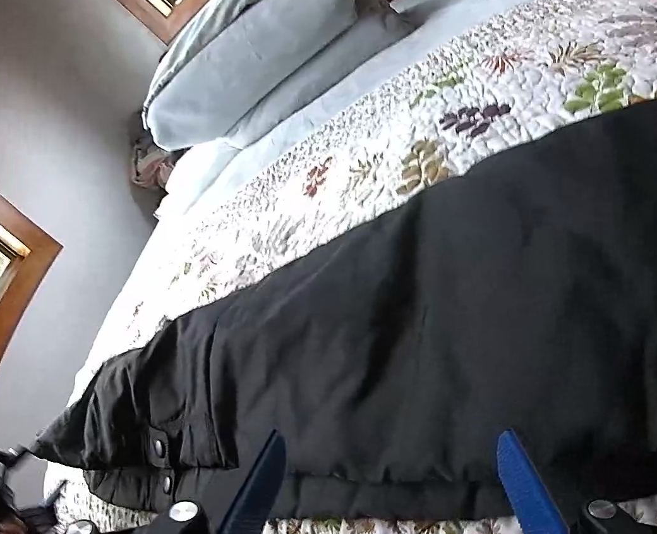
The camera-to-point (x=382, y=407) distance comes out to 7.6in.
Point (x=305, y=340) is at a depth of 9.9in.
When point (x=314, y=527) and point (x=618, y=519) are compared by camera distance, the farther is point (x=314, y=527).
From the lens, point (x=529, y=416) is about 5.2in away.
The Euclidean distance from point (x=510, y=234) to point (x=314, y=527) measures 8.3in.
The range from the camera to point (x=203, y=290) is 25.7in.
